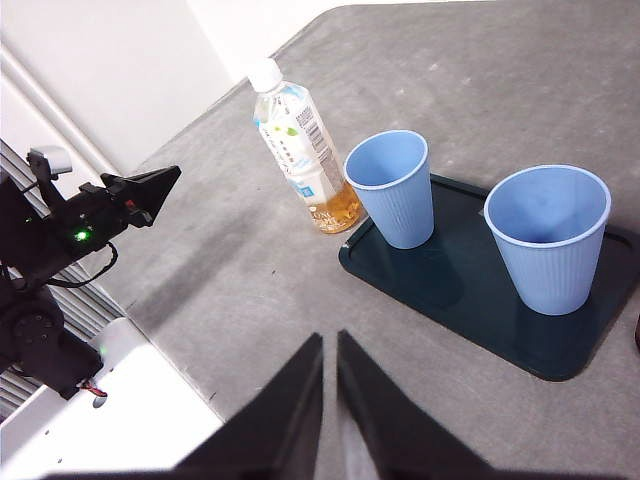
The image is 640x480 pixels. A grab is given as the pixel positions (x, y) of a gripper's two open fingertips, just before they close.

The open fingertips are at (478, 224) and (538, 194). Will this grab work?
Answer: No

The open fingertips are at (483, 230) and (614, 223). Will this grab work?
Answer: Yes

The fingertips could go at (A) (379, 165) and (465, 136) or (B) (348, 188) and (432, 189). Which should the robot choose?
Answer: B

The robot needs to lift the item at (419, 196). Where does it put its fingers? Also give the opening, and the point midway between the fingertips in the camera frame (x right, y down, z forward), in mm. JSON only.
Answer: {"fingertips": [[350, 195], [436, 162]], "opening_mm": 90, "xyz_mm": [65, -59, 452]}

